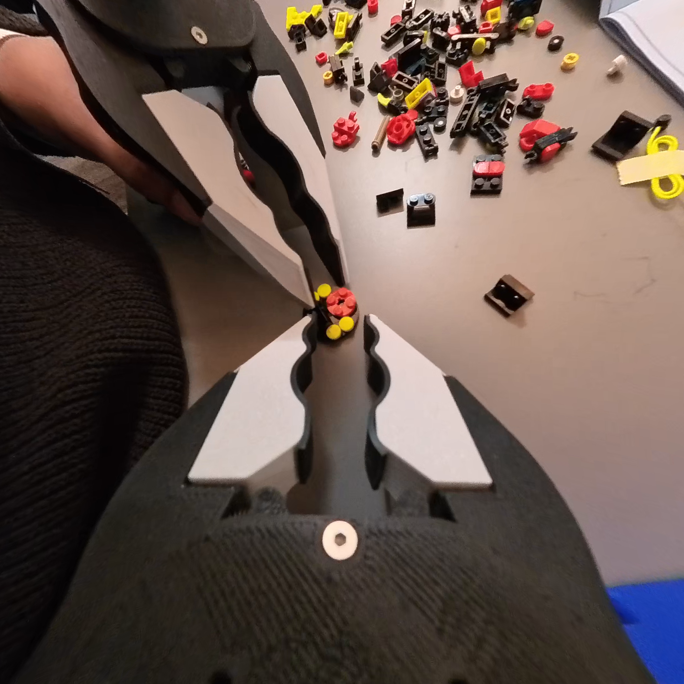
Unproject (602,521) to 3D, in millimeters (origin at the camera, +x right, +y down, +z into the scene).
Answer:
(104, 72, 115)

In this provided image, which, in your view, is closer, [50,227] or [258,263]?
[258,263]

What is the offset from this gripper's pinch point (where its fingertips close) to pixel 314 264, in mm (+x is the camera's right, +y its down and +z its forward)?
(-17, -33, 22)

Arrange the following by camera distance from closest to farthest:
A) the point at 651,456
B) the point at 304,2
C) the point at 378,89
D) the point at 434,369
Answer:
the point at 434,369 → the point at 651,456 → the point at 378,89 → the point at 304,2

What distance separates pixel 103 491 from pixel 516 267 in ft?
0.746

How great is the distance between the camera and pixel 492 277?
150 millimetres

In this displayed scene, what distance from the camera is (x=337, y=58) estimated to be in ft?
0.679

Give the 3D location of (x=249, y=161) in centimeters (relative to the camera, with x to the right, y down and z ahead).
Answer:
(-5.2, -10.1, 16.0)

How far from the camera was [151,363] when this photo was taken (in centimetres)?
15.6

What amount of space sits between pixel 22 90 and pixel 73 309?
0.336 feet

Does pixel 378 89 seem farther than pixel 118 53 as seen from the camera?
Yes

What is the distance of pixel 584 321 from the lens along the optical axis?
13.6 cm

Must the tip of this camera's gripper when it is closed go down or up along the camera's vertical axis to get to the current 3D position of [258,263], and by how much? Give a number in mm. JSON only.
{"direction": "up", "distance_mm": 22}

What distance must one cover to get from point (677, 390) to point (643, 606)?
0.083 m

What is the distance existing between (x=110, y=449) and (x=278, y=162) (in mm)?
162

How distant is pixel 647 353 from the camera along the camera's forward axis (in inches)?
4.99

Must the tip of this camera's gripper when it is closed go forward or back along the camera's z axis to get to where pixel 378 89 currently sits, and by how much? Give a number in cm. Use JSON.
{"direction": "forward", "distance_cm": 4.7}

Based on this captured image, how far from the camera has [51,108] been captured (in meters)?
0.134

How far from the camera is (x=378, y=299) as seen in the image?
160 millimetres

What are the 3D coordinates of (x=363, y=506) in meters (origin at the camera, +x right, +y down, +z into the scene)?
(0.010, 0.077, 0.134)

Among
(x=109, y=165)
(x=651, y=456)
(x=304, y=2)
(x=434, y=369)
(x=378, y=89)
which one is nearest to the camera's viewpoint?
(x=434, y=369)

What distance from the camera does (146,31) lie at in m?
0.101

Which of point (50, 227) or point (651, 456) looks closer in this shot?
point (651, 456)

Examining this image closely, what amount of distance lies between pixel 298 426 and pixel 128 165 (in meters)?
0.155

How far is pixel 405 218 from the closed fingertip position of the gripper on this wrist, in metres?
0.072

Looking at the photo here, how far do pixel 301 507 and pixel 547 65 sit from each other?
0.965 feet

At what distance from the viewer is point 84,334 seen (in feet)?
0.462
